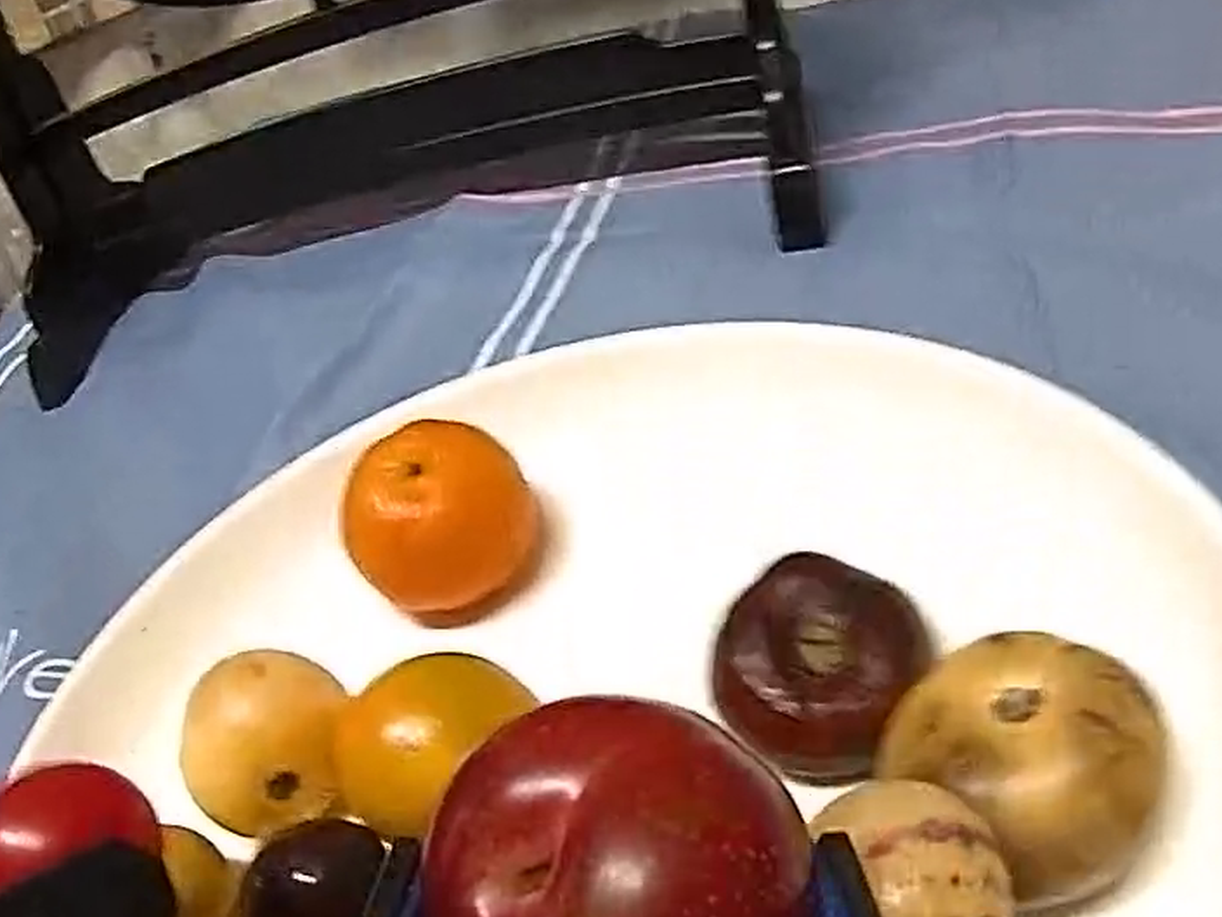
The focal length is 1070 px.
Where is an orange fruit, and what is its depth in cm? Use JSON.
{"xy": [435, 517], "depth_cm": 22.4}
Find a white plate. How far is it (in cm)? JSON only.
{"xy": [687, 455], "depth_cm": 24.5}
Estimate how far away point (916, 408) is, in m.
0.219
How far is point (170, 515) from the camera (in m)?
0.311
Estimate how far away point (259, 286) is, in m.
0.420
